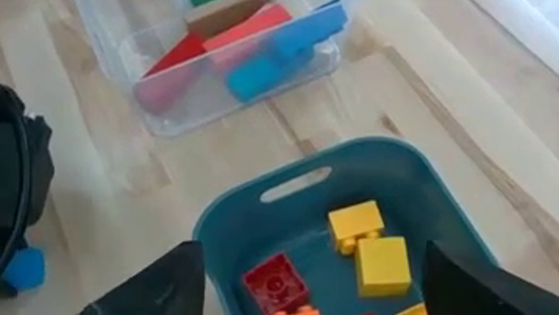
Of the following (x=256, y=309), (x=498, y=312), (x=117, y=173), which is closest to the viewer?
(x=498, y=312)

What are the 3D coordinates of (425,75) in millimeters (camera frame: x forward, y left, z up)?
(427, -121, 68)

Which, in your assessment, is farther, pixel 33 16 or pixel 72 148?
pixel 33 16

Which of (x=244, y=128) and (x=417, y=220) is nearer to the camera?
(x=417, y=220)

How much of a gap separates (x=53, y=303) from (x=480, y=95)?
35.9cm

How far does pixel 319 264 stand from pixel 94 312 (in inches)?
11.06

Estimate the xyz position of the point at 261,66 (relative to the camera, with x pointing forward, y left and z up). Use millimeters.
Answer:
(407, 14, 72)

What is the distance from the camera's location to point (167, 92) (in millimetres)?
415

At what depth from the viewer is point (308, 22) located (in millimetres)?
390

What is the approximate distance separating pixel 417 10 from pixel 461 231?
253mm

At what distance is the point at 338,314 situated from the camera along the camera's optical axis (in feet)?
1.067

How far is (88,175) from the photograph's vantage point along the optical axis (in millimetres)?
398

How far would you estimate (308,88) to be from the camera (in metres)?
0.428

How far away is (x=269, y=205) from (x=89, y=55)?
252mm

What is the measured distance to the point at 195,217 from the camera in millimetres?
374

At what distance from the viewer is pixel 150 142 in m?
0.410

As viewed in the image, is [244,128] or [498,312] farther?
[244,128]

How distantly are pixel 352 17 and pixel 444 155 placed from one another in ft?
0.517

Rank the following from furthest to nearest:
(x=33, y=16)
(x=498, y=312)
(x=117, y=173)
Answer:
(x=33, y=16) > (x=117, y=173) > (x=498, y=312)

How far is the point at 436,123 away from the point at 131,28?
0.285m

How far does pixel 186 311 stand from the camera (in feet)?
0.283

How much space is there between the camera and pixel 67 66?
45.7 cm

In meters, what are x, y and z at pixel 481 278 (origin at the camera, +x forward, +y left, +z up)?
(0.085, -0.034, -0.020)
